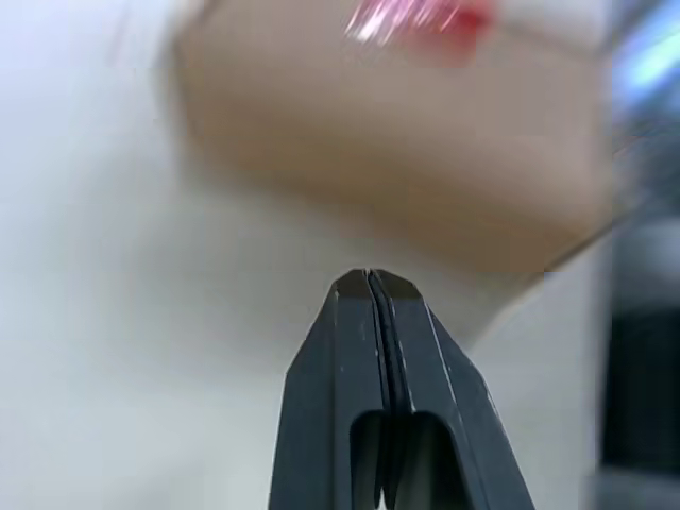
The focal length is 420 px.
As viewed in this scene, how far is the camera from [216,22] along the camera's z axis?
0.436 feet

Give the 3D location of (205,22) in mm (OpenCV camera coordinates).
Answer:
(-43, -75, 132)

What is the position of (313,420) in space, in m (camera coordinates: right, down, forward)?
(-0.004, 0.022, 0.057)

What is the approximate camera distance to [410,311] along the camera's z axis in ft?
0.233

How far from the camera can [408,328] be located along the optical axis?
6.7 centimetres

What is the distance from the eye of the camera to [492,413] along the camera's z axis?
0.059 m

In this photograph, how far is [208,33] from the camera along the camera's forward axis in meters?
0.131

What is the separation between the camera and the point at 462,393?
0.060m

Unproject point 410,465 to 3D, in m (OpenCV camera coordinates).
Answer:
(0.010, 0.031, 0.061)

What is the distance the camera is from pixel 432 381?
0.060 m

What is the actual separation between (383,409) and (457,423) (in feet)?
0.033

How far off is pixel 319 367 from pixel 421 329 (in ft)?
0.058

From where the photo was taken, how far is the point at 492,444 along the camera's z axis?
56 mm

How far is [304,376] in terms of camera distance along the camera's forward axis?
6.3cm
